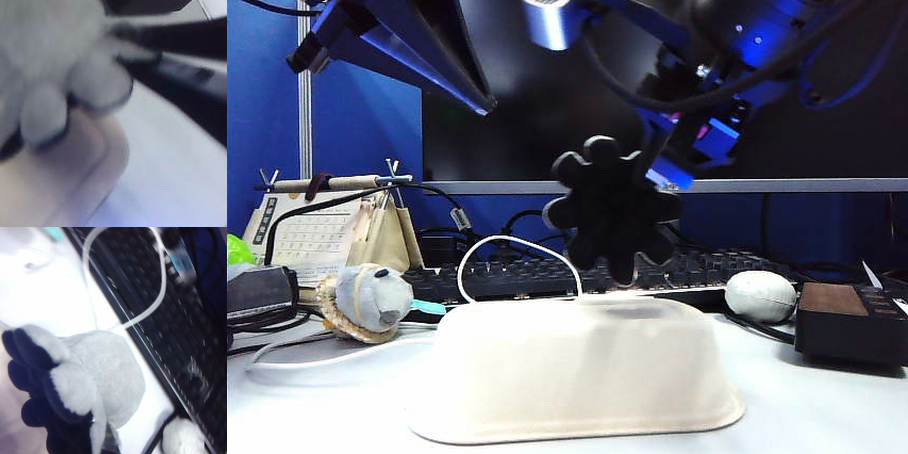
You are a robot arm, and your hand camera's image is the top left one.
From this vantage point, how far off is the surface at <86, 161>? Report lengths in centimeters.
25.3 centimeters
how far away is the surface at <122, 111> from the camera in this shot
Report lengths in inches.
12.9 inches
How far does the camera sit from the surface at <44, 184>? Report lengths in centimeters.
23.4 centimeters
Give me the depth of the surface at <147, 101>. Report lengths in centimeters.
34.0 centimeters
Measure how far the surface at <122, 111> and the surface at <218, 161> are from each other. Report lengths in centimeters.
9.0 centimeters
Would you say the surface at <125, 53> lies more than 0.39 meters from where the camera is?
no
